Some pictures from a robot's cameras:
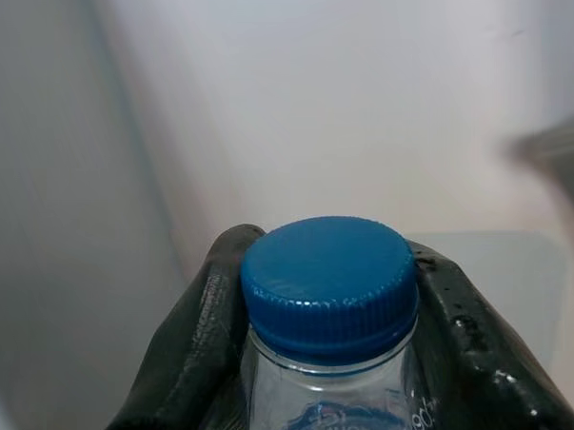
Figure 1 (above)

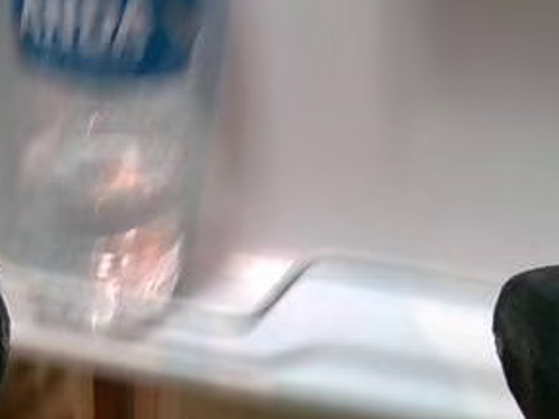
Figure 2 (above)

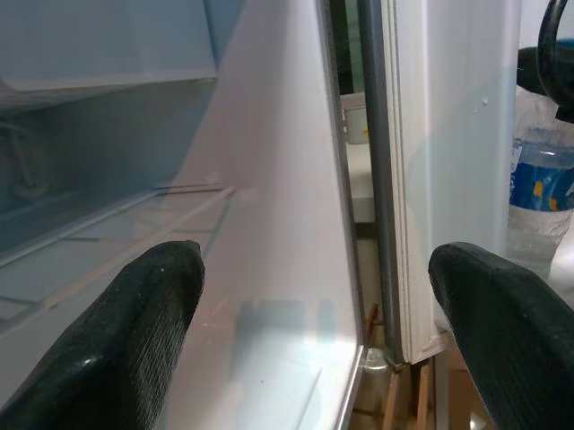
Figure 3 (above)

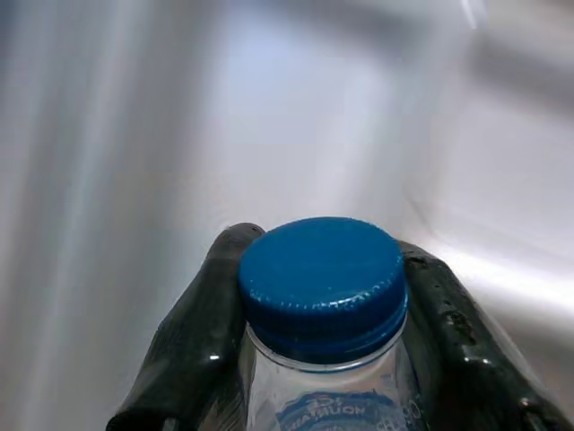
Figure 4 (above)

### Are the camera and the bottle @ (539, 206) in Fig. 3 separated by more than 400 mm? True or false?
False

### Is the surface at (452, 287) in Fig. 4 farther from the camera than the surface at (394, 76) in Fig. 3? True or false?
False

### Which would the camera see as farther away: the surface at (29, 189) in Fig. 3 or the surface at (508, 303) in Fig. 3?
The surface at (29, 189) in Fig. 3

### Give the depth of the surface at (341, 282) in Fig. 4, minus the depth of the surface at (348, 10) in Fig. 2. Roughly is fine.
-206 mm

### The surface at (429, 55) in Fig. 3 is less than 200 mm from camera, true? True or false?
False

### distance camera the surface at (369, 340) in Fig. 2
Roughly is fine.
About 290 mm

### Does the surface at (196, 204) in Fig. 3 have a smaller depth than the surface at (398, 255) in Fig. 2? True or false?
False

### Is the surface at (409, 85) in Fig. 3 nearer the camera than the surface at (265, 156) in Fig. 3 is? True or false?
True

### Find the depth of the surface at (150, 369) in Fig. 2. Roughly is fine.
About 283 mm

